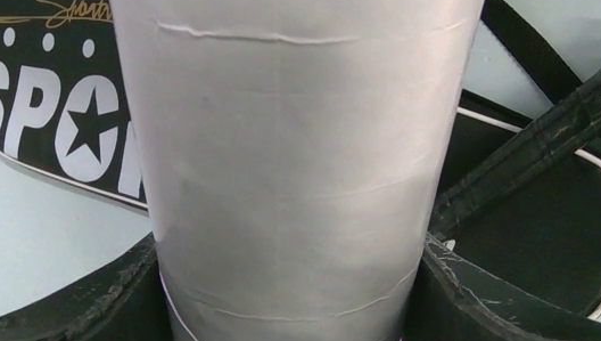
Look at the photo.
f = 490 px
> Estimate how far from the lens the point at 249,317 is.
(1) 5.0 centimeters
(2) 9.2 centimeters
(2) 9.2 centimeters
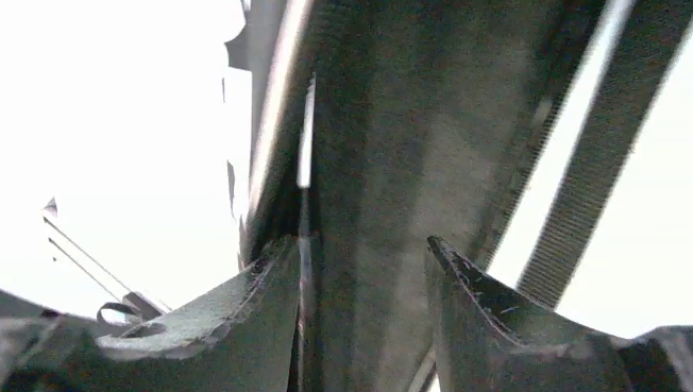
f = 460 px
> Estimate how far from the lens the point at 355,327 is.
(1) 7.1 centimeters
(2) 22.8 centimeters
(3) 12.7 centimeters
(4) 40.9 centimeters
(2) 22.8 centimeters
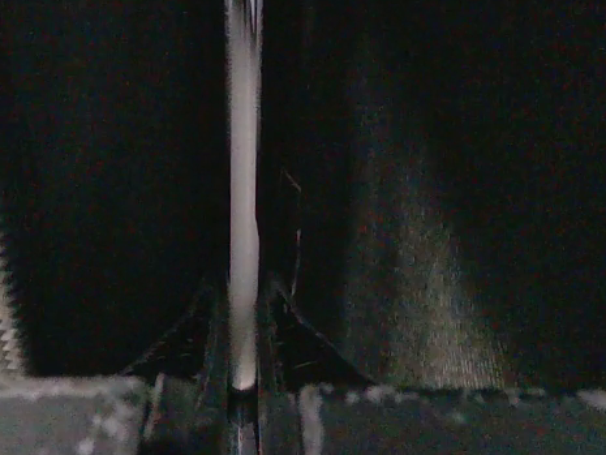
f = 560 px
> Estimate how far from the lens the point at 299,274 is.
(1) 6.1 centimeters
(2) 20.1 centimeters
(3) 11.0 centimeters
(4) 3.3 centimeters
(2) 20.1 centimeters
